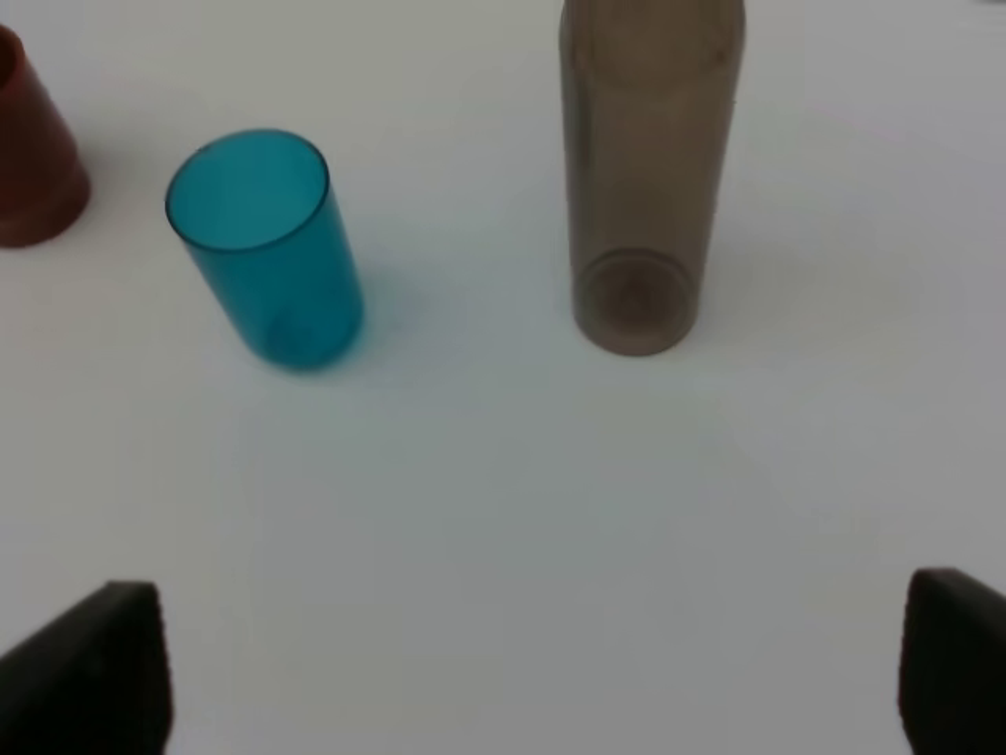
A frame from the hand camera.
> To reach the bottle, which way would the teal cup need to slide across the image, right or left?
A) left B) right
B
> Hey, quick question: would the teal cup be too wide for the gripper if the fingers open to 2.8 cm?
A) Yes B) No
A
